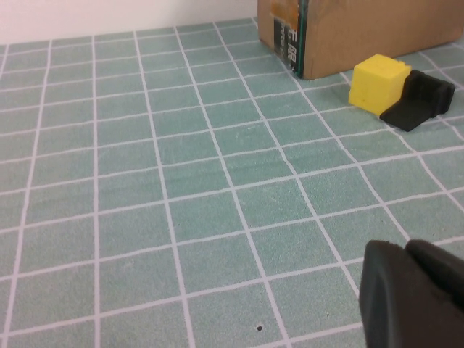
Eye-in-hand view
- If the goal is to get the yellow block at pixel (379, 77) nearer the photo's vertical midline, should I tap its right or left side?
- Right
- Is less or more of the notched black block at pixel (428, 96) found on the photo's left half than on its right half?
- Less
